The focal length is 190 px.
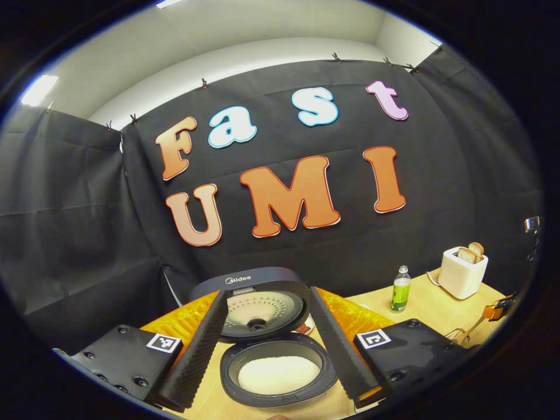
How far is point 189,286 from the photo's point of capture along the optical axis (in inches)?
37.61

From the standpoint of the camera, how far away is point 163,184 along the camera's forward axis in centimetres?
85.8

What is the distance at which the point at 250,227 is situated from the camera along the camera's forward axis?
77.9cm

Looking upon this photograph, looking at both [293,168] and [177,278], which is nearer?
[293,168]

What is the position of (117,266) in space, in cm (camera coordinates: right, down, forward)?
(-76.2, 30.9, 59.4)

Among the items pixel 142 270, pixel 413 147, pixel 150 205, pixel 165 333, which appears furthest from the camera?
pixel 150 205

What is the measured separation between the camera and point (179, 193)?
0.84 metres

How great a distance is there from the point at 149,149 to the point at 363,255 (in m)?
1.28

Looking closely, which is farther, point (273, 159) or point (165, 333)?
point (273, 159)

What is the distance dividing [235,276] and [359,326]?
0.702 feet

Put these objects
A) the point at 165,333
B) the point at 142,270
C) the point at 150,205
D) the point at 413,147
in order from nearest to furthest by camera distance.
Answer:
1. the point at 165,333
2. the point at 413,147
3. the point at 142,270
4. the point at 150,205

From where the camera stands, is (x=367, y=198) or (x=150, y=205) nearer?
(x=367, y=198)

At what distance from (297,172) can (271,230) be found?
11.13 inches

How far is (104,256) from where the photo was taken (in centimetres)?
53.9

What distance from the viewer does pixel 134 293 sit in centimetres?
62.4

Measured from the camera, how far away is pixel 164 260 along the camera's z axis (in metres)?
0.92

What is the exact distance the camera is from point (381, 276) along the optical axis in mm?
684

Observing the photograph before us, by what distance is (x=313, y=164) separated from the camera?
0.69 metres

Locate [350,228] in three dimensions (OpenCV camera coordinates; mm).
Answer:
(274, 79, 680)

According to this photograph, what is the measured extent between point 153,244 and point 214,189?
1.887 feet

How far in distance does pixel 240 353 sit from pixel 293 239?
0.52m

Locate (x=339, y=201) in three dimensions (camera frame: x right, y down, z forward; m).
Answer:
(0.226, -0.037, 0.685)

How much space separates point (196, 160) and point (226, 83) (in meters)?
0.52
